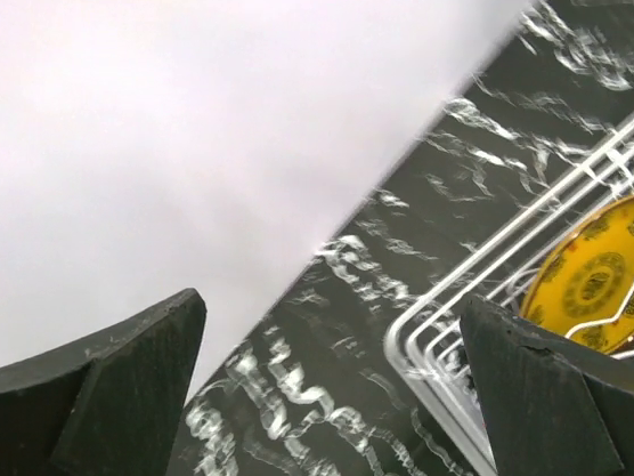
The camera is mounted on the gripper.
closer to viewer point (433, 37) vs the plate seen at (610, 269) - The plate seen at (610, 269)
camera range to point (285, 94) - 14.1 inches
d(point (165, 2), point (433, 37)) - 10.8 inches
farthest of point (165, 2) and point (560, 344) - Point (165, 2)
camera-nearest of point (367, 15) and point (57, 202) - Point (57, 202)
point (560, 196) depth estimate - 16.4 inches
